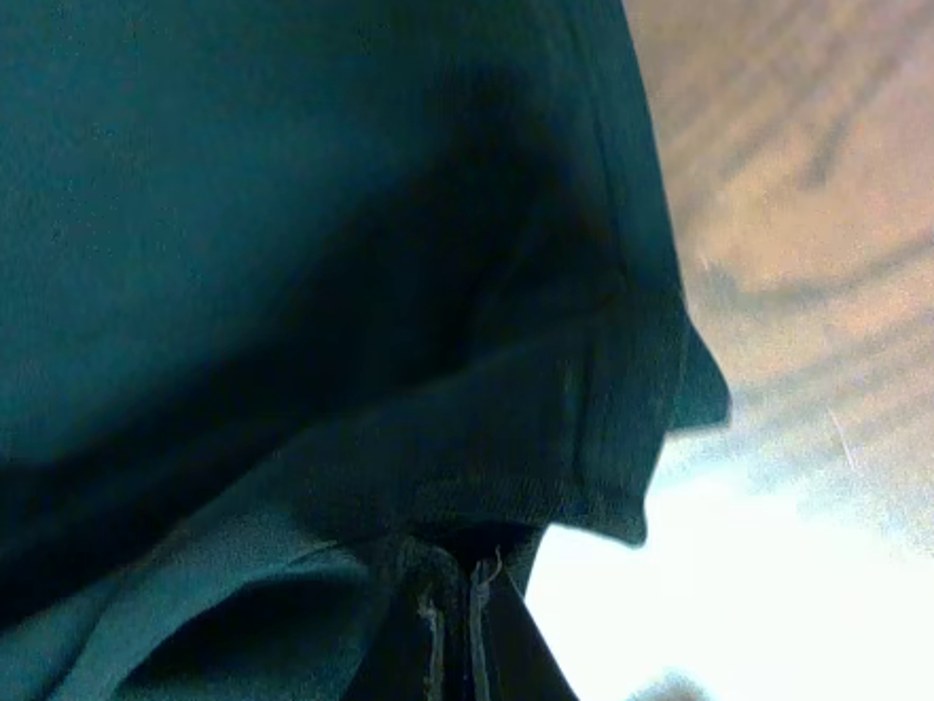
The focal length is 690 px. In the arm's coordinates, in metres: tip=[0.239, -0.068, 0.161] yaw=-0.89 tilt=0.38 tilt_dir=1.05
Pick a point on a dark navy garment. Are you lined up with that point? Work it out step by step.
Dark navy garment: at (234, 325)
Going straight down, the gripper lands at: (516, 425)
Error right in the image ≈ -0.114 m
Error up in the image ≈ 0.037 m
Image right, in the arm's axes = (cos(yaw), sin(yaw)) = (cos(-0.89), sin(-0.89)) = (0.629, -0.777)
Image up, in the arm's axes = (-sin(yaw), cos(yaw)) = (0.777, 0.629)
Move = error right · image right + error up · image up = -0.114 · (0.629, -0.777) + 0.037 · (0.777, 0.629) = (-0.043, 0.112) m
Target = tip + move = (0.239, -0.068) + (-0.043, 0.112) = (0.196, 0.044) m
Distance to move = √((-0.043)² + 0.112²) = 0.120 m
Lined up (within 0.02 m)? 0.120 ≥ 0.02, so no
